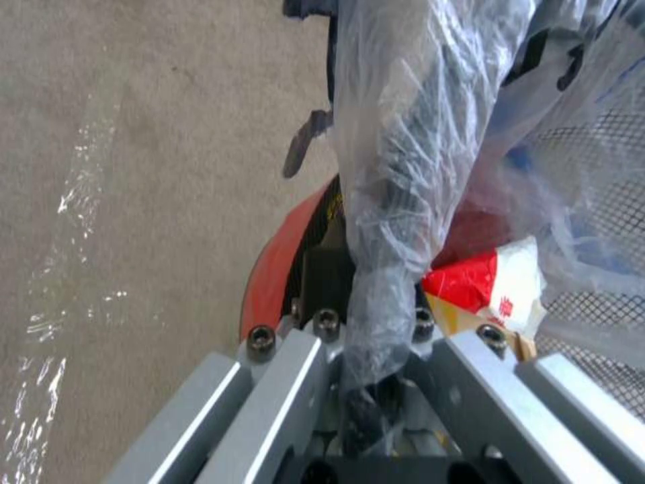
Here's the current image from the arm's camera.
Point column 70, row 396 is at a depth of 0.358 m.
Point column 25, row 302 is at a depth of 0.365 m.
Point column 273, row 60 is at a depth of 0.702 m.
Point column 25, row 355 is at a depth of 0.350 m.
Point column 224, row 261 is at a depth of 0.499 m.
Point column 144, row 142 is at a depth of 0.497 m.
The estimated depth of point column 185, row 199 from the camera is 0.500 m.
